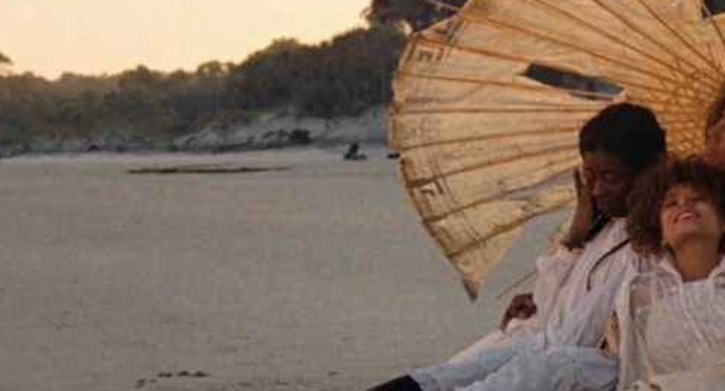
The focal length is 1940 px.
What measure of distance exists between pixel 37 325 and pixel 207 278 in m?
2.39

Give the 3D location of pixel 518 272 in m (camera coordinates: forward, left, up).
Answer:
(11.94, -0.97, -0.48)

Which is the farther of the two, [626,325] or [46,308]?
[46,308]

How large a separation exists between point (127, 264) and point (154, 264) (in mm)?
245

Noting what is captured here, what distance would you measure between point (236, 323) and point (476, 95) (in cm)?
316

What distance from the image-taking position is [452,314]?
9629 mm

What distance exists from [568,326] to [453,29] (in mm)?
1274

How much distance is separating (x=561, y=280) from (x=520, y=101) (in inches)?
38.4

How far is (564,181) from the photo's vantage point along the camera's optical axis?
6.64 m

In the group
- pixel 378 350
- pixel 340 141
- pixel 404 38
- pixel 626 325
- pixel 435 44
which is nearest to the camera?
pixel 626 325

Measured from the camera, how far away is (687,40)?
6000mm

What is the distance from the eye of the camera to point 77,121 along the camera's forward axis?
67159 mm

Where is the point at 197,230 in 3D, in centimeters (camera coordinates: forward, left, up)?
(1667, 141, -30)

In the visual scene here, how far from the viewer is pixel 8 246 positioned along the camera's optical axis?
1549cm

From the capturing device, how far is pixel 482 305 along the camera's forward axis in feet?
32.7

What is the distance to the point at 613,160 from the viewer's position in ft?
18.2

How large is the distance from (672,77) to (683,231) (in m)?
0.94

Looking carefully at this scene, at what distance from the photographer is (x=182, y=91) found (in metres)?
70.0

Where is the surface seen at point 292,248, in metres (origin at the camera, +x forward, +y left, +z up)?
(14.07, 0.51, -0.38)

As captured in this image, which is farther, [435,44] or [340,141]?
[340,141]

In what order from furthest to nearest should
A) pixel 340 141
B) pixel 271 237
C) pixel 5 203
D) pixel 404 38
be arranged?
pixel 404 38 → pixel 340 141 → pixel 5 203 → pixel 271 237

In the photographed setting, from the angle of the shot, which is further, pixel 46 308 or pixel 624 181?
pixel 46 308

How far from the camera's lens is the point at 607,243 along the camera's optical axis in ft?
18.2
